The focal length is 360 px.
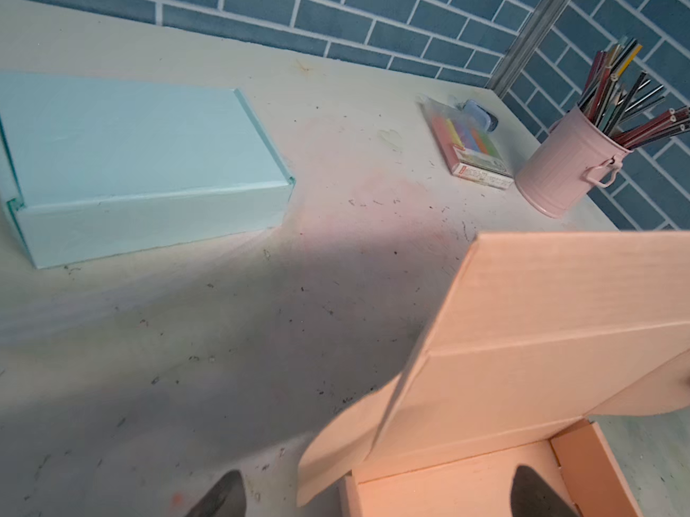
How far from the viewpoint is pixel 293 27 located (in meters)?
0.502

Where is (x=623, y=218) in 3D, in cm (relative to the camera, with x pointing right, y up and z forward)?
(52.7, 7.0, 63.0)

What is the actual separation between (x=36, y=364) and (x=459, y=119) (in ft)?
1.731

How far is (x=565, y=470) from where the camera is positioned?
0.722 feet

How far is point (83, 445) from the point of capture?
0.173 m

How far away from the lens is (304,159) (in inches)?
14.15

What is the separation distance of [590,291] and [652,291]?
0.025 m

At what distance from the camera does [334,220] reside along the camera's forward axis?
325 mm

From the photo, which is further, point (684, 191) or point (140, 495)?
point (684, 191)

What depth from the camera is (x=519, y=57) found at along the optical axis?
0.733 metres

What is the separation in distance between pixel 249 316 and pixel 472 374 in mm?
165

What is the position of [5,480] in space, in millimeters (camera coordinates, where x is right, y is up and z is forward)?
(-141, -87, 158)

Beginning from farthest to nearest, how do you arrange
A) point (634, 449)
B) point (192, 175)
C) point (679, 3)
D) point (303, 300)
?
1. point (679, 3)
2. point (634, 449)
3. point (303, 300)
4. point (192, 175)

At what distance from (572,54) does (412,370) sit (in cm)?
81.1

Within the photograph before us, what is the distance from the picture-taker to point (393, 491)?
0.647 feet

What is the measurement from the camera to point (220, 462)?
0.610ft

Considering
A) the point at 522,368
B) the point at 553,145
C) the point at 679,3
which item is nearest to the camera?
the point at 522,368

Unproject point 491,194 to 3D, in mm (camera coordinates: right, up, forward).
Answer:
(199, 79, 470)

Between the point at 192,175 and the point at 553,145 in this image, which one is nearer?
the point at 192,175

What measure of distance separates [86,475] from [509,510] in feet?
0.749

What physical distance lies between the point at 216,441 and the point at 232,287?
92 millimetres

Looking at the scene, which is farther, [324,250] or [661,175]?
[661,175]

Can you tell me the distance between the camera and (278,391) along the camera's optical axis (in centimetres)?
21.7
